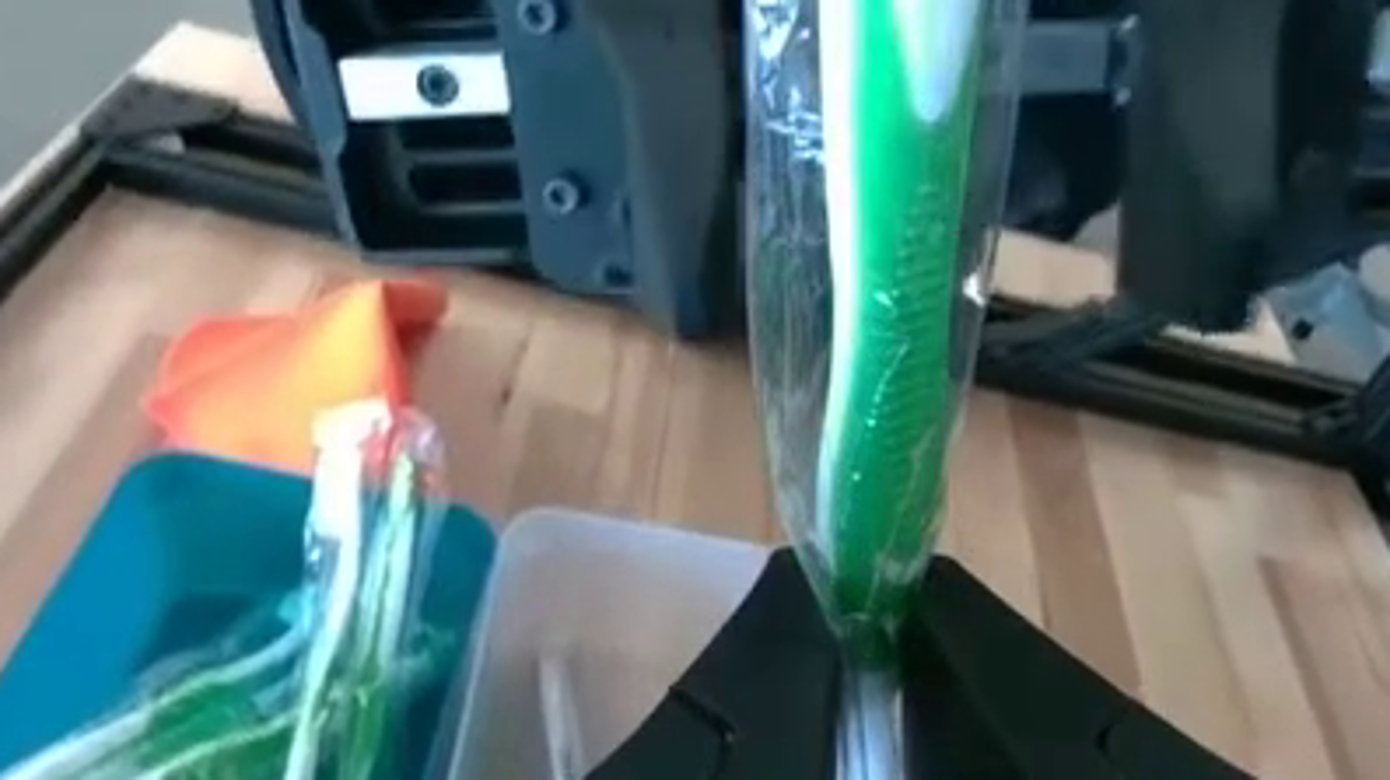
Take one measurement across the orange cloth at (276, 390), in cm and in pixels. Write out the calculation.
Physical size ≈ 10.6 cm
Endpoints: (152, 421), (407, 358)
Size in the image = √((407 − 152)² + (421 − 358)²) = 263 px
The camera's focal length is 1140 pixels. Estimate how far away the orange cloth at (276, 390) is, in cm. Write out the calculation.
Distance = focal length × physical size ÷ size in the image = 1140 × 10.6 ÷ 263 = 45.9 cm
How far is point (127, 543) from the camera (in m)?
0.38
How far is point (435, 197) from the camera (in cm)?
18.4
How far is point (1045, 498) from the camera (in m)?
0.59
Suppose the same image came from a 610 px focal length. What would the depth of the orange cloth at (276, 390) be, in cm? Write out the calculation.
Distance = focal length × physical size ÷ size in the image = 610 × 10.6 ÷ 263 = 24.6 cm
